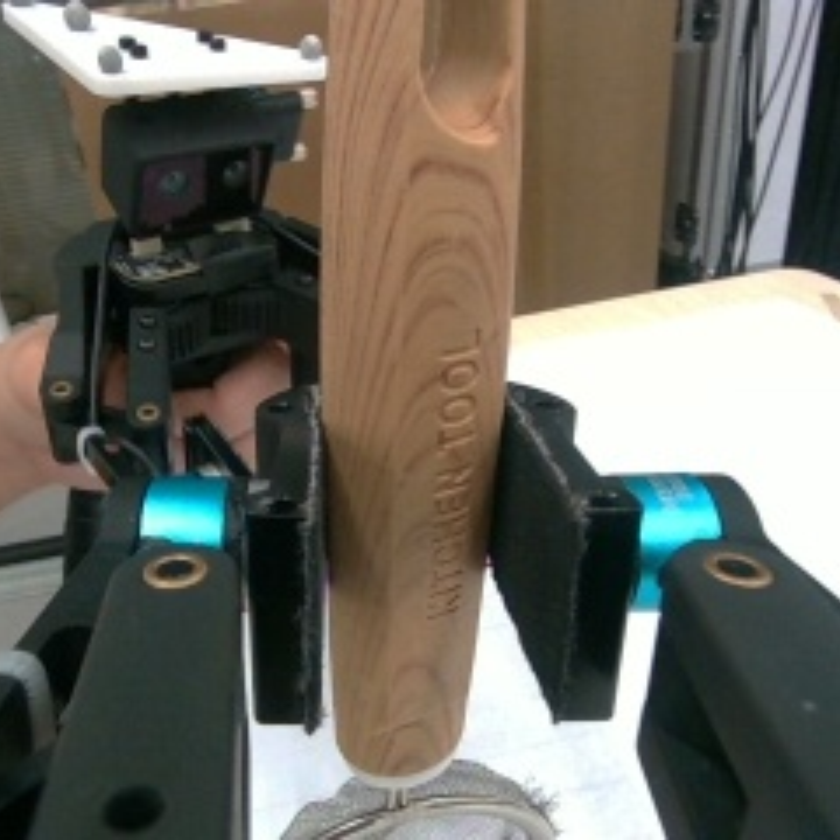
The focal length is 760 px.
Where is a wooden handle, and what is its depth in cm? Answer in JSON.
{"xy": [428, 57], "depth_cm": 7.8}
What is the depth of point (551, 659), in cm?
8.4
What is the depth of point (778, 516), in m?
0.360
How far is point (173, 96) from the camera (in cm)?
20.8
